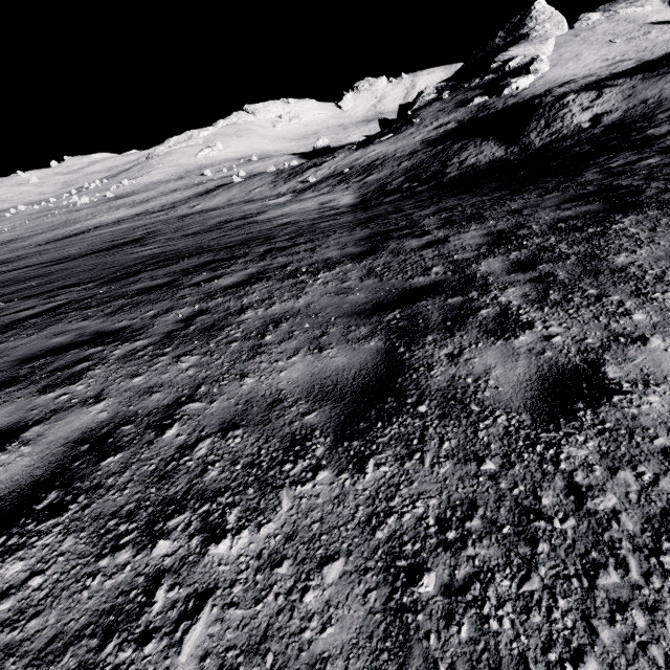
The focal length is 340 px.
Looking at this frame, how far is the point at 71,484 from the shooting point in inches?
79.7

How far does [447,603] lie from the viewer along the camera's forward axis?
1173 millimetres

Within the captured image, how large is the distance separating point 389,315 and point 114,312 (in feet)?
14.9

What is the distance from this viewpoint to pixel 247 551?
4.83 ft

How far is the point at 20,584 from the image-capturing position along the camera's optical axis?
1.52 meters

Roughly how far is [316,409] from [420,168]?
25.7 m

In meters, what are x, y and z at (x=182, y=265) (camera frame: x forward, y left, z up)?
(8.39, 3.82, 1.74)

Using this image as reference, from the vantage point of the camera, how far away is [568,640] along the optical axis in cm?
103

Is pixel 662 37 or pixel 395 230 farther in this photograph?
pixel 662 37

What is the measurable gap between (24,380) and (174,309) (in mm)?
1865

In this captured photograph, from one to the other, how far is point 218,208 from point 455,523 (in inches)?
1437

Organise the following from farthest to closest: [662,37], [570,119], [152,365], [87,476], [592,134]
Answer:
[662,37]
[570,119]
[592,134]
[152,365]
[87,476]

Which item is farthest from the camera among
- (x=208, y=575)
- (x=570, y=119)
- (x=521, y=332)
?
(x=570, y=119)

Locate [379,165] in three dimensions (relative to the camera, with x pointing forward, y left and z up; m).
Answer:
(30.03, -3.99, 15.16)

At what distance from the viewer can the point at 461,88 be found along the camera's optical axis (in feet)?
171

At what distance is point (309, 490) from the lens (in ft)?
5.55

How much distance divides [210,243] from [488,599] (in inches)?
509

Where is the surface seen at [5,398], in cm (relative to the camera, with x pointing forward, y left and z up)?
(320, 315, -61)

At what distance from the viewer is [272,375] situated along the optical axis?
2.71 metres

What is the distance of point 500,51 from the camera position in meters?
56.3

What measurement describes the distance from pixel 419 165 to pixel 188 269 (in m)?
22.4

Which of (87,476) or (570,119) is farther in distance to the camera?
(570,119)

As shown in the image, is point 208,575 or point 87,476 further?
point 87,476
